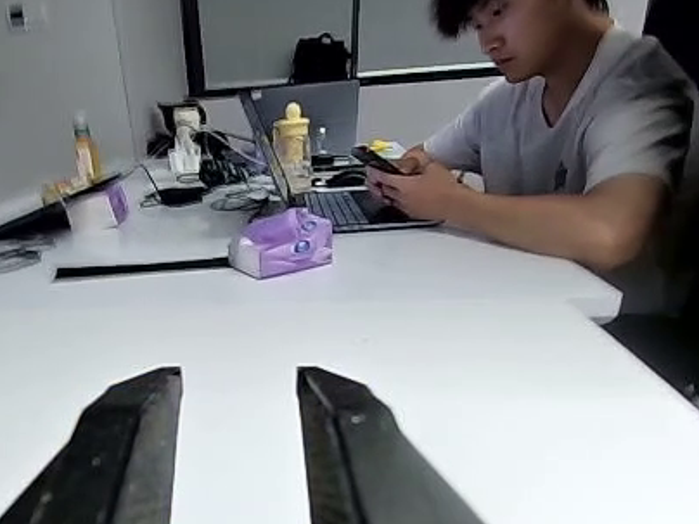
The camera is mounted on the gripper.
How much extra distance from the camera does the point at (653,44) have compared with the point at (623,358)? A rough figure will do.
0.37 m.
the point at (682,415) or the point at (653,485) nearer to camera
The point at (653,485).
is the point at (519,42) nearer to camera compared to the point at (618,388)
No.
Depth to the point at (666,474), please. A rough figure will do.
0.31 m.
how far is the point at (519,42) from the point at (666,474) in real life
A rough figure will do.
0.68 m.
